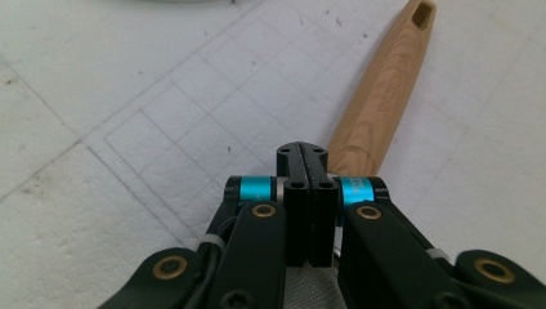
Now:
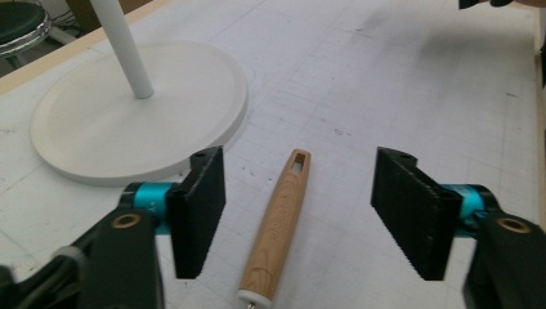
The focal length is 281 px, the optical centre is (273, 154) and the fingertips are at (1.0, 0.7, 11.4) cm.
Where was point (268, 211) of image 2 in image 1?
[368, 75]
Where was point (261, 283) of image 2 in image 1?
[359, 169]
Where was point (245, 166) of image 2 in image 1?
[330, 10]
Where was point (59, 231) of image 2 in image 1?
[52, 41]
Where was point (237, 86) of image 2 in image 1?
out of view
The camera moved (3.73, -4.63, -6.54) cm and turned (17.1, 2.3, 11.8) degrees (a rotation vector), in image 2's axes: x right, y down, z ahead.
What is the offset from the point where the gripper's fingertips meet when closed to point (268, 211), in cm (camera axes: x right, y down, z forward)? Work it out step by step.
In image 1: (368, 75)
Lens distortion: small
Without the rotation = (368, 75) rotated by (-17.1, -2.3, -11.8) degrees = (343, 145)
Disparity in x = 343 − 268 = 75 px
Pixels from centre = 343 − 273 = 70 px
Depth = (focal length × move right − pixels from centre × move ahead) / disparity = (281 × 3.73 − 70 × (-6.54)) / 75 = (1048.13 − (-457.8)) / 75 = 1505.93 / 75 = 20.1 cm
Right of the camera = (x − centre x) × depth / focal length = (268 − 273) × 20.1 / 281 = -0.4 cm
Down from the camera = (y − centre y) × depth / focal length = (211 − 154) × 20.1 / 281 = 4.1 cm
From the fingertips = (right, down, depth) − fingertips = (-0.4, 4.1, 20.1) − (1.0, 0.7, 11.4) = (-1.4, 3.4, 8.7) cm
Between the fingers? no
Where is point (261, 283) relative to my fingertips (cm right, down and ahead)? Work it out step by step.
In image 1: (359, 169)
Lens distortion: small
Without the rotation = (359, 169) rotated by (-17.1, -2.3, -11.8) degrees = (361, 238)
Disparity in x = 361 − 261 = 100 px
Pixels from centre = 361 − 273 = 88 px
Depth = (focal length × move right − pixels from centre × move ahead) / disparity = (281 × 3.73 − 88 × (-6.54)) / 100 = (1048.13 − (-575.52)) / 100 = 1623.65 / 100 = 16.2 cm
Right of the camera = (x − centre x) × depth / focal length = (261 − 273) × 16.2 / 281 = -0.7 cm
Down from the camera = (y − centre y) × depth / focal length = (283 − 154) × 16.2 / 281 = 7.4 cm
From the fingertips = (right, down, depth) − fingertips = (-0.7, 7.4, 16.2) − (1.0, 0.7, 11.4) = (-1.7, 6.7, 4.8) cm
Between the fingers? no
